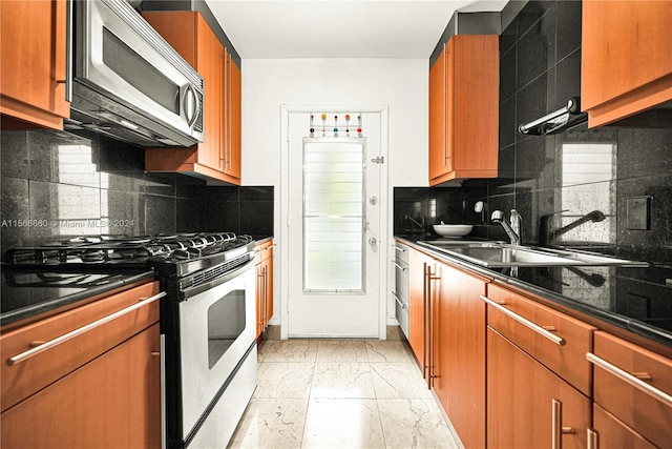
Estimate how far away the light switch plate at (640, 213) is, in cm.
143.4
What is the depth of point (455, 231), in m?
3.06
